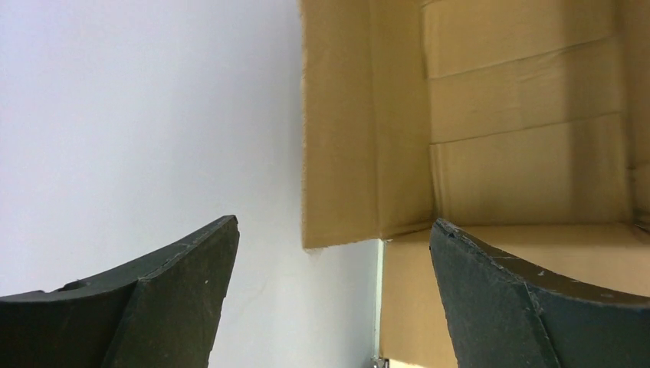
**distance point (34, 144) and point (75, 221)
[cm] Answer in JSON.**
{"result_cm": 5.5}

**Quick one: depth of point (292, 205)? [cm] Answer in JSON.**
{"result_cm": 38.3}

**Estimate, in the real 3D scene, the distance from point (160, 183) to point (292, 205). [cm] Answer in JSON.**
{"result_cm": 15.2}

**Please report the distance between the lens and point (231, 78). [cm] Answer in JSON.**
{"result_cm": 31.6}

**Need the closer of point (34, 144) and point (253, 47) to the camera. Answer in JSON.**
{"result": "point (34, 144)"}

